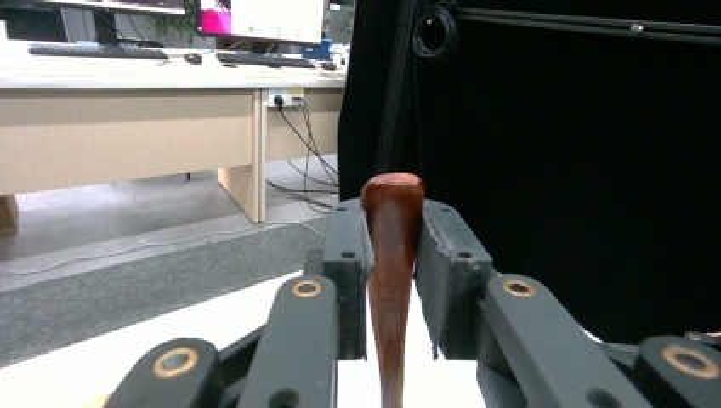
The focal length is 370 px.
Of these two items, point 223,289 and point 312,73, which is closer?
point 223,289

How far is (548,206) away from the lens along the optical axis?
118.5 centimetres

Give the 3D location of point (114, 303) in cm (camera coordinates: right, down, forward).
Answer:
(-86.3, 34.9, 129.0)

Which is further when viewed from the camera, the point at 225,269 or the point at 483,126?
the point at 225,269

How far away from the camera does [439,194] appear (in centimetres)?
153.1

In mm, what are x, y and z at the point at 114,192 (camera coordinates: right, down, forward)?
(-1316, -63, 1969)

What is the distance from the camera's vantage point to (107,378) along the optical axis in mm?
373

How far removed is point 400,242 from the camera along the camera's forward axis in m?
0.099

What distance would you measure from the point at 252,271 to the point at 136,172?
0.594m

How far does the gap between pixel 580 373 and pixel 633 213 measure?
3.925ft

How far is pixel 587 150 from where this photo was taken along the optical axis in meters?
1.060

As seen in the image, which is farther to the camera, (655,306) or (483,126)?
(483,126)

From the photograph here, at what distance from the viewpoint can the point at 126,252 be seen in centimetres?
154.6

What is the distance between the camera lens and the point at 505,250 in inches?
52.93

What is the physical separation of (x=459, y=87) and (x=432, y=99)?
127 millimetres

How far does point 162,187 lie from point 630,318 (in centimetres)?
220.3

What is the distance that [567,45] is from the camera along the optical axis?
1047 millimetres
